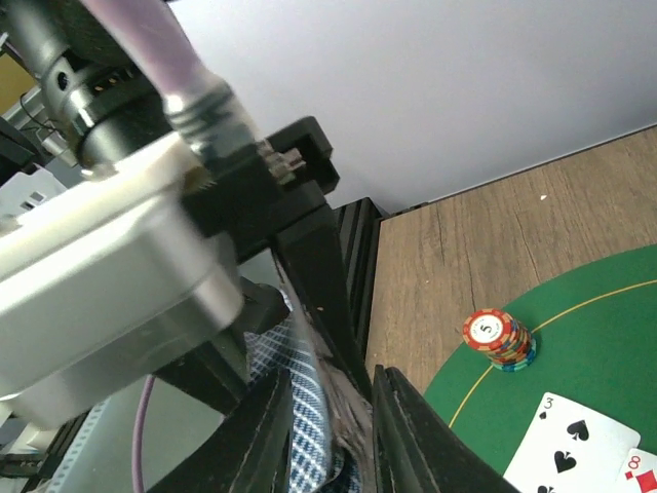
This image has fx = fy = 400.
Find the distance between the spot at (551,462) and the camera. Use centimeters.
27
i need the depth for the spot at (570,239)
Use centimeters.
38
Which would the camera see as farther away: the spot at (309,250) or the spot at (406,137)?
spot at (406,137)
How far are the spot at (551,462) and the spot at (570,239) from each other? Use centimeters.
21
